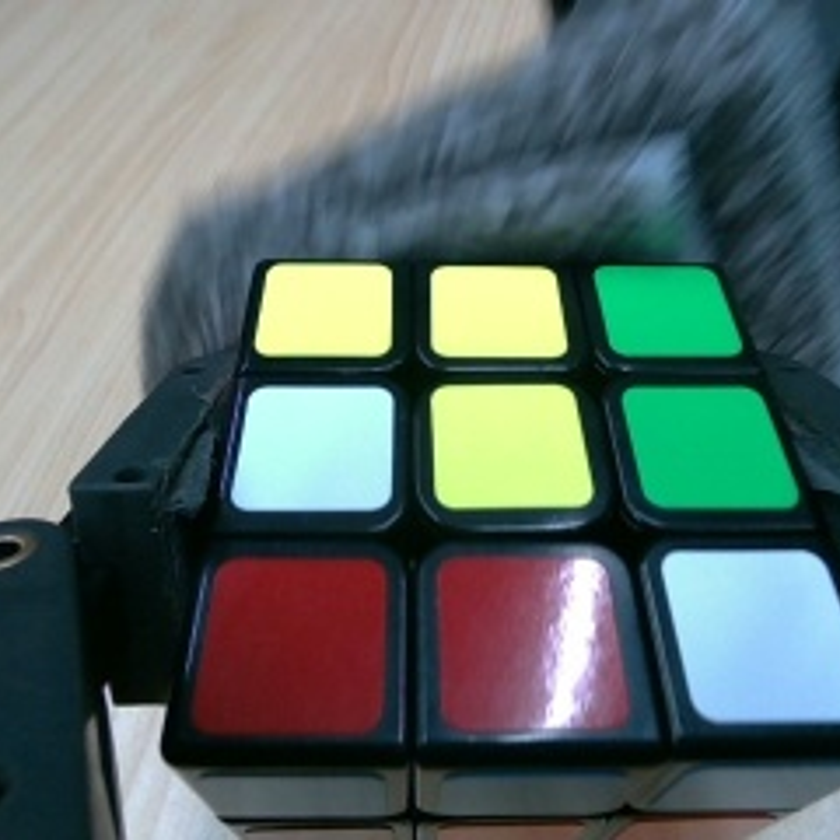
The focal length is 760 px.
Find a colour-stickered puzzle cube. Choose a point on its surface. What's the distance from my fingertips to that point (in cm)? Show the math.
Where the fingertips would meet: at (502, 433), depth ~ 11.2 cm
Colour-stickered puzzle cube: at (523, 631), depth ~ 6.4 cm
Ahead = object depth - fingertip depth = 6.4 - 11.2 = -4.8 cm
Right of the fingertips ~ -0.2 cm
Down from the fingertips ~ 1.6 cm
Distance = sqrt(ahead**2 + right**2 + down**2) = sqrt((-4.8)**2 + (-0.2)**2 + 1.6**2) = 5.1 cm
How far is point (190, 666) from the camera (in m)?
0.062
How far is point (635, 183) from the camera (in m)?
0.103
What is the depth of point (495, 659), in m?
0.062
